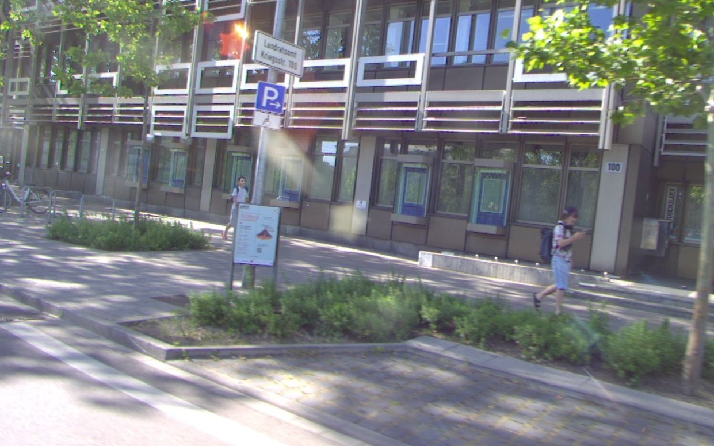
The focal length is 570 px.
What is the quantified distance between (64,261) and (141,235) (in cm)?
382

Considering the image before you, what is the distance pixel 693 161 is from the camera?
14223mm

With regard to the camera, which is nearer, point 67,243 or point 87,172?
point 67,243

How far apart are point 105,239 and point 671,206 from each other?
14.1m

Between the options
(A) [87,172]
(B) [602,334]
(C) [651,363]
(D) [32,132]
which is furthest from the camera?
(D) [32,132]

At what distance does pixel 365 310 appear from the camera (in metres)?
6.95

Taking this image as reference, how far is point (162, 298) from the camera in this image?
7.63 m

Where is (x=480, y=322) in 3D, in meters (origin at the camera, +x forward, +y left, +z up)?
(6.69, -1.49, -1.15)

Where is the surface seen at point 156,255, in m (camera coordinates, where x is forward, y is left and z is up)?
(11.72, 3.95, -0.62)

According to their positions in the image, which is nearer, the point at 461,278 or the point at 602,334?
the point at 602,334

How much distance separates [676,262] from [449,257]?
21.2 ft

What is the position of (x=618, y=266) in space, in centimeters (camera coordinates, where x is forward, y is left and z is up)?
(1294, -622, -101)

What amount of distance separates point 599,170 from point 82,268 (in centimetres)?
1109

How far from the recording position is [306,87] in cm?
1802

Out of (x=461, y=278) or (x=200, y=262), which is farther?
(x=461, y=278)

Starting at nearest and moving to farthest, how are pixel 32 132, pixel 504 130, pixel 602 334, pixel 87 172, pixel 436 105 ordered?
pixel 602 334 → pixel 504 130 → pixel 436 105 → pixel 87 172 → pixel 32 132

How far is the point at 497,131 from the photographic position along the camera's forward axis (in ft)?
45.7

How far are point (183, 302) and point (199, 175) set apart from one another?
16.4 meters

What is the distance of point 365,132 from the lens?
1780 cm

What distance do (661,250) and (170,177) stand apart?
60.0ft

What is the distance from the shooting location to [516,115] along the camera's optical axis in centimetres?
1475

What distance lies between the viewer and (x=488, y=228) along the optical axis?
14652mm

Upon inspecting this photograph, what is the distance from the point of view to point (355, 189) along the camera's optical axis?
17.9 m
